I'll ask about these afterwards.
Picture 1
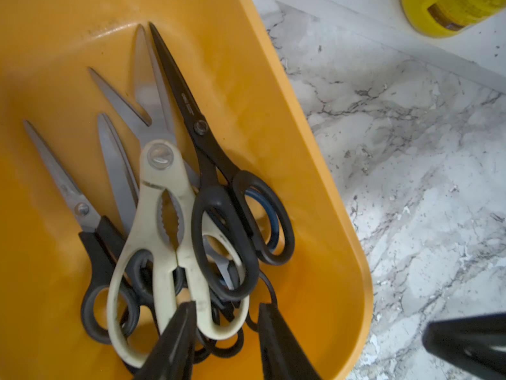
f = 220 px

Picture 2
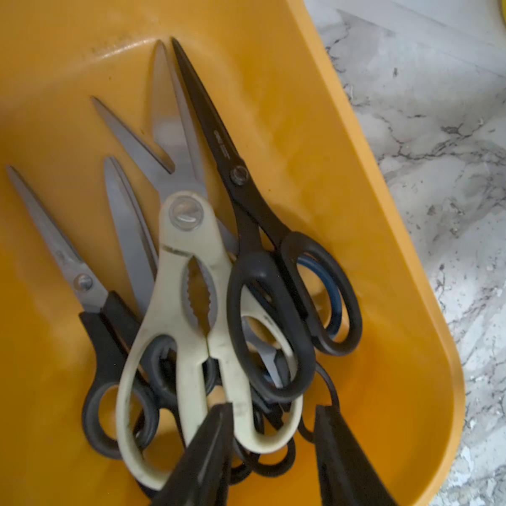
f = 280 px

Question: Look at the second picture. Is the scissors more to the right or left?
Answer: Left.

